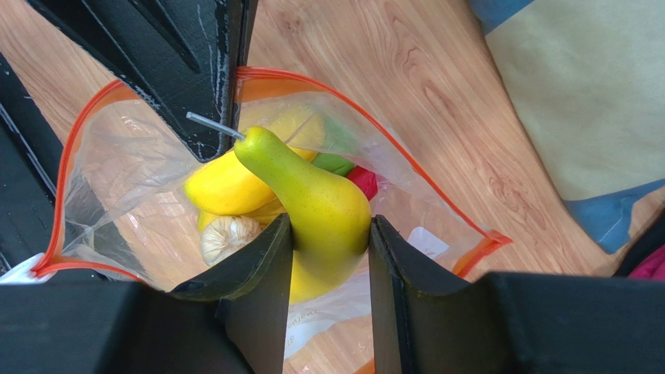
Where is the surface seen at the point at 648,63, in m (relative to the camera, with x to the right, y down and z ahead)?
(0.250, -0.096, 0.259)

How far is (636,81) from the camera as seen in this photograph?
26.7 cm

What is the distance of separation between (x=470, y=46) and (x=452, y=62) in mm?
30

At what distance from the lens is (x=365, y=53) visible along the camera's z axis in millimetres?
372

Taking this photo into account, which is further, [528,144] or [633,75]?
[528,144]

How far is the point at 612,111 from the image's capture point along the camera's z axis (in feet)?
0.938

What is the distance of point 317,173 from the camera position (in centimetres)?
12.3

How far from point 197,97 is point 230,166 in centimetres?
13.7

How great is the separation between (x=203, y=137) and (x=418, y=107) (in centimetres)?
29.7

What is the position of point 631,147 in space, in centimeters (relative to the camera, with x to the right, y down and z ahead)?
(26.7, -3.3, 29.2)

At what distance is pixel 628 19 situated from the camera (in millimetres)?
257

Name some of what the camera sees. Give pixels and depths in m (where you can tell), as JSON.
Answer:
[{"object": "banana", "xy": [313, 194], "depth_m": 0.121}, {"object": "open bag", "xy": [117, 179]}]

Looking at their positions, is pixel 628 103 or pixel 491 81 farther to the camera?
pixel 491 81

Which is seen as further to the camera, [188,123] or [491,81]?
[491,81]

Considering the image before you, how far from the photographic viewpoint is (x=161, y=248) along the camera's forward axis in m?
0.342

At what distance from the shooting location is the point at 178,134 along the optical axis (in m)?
0.121

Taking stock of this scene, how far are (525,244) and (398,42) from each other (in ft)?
0.869

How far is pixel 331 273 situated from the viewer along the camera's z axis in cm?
13.8
